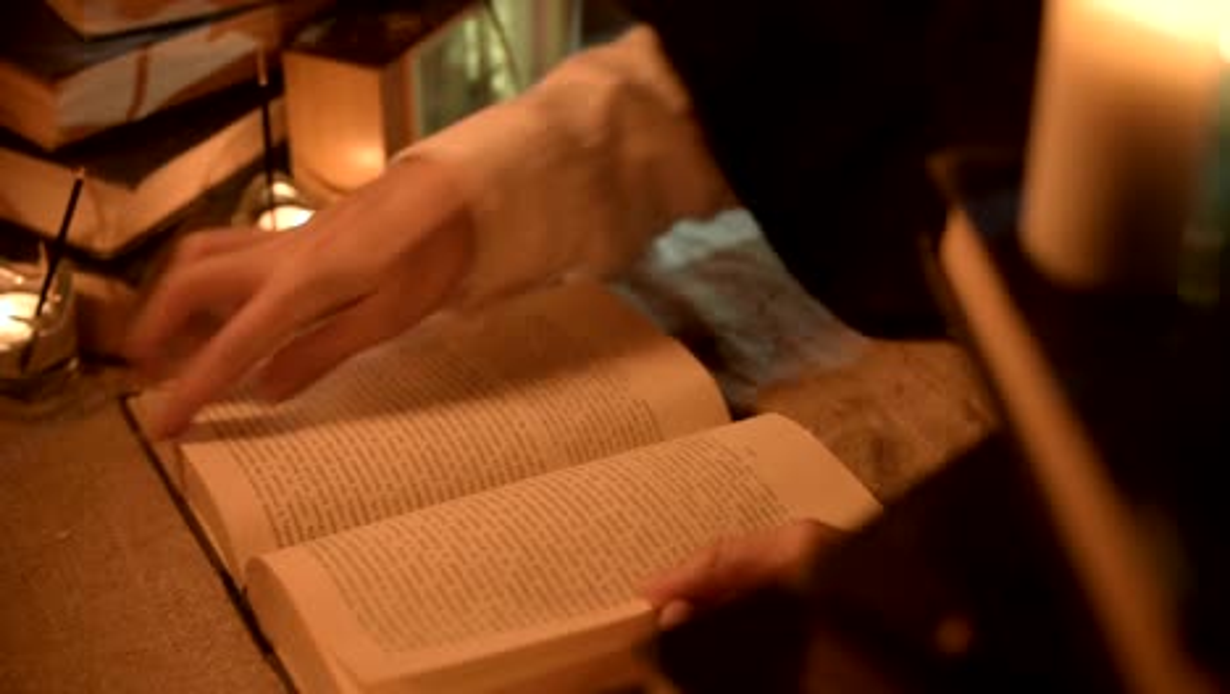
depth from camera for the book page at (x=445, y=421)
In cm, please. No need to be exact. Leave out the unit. 85
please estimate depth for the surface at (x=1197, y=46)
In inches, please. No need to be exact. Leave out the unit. 25
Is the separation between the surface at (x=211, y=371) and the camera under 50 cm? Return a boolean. False
